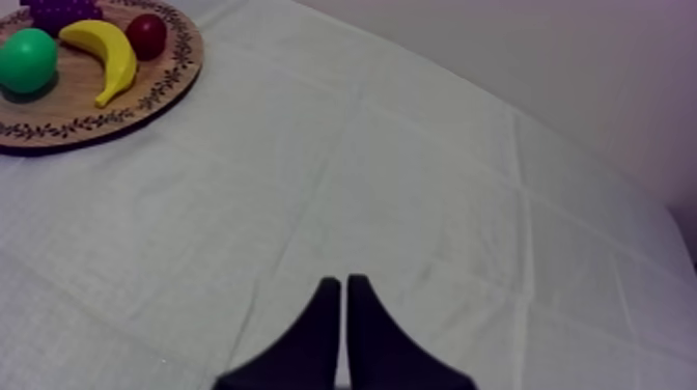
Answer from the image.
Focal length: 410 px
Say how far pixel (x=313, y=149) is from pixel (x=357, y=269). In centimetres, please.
13.8 cm.
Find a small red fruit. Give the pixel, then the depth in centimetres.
(x=146, y=33), 39.2 cm
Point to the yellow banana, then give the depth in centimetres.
(x=107, y=58), 36.4 cm
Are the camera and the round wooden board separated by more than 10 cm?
Yes.
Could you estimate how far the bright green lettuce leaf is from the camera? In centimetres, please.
I'd need a view that shows the bright green lettuce leaf, and this one doesn't.
